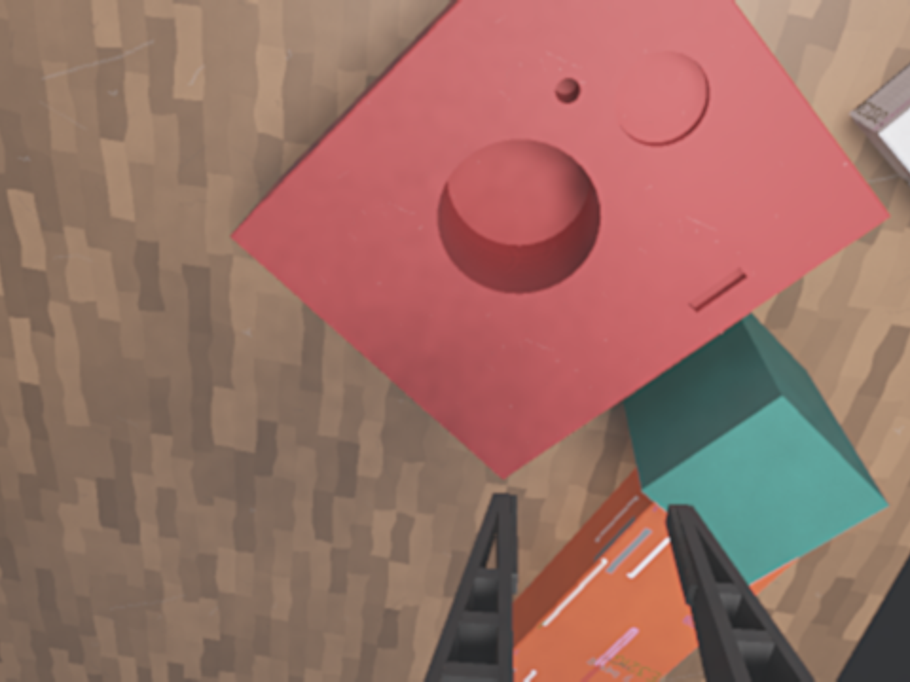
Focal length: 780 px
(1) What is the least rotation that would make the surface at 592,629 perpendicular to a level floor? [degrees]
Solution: 90
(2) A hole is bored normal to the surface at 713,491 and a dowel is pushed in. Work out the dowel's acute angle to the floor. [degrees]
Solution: 90
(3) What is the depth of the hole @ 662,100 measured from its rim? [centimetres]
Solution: 0.5
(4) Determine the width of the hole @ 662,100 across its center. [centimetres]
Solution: 2.5
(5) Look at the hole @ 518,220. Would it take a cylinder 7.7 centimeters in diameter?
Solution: No
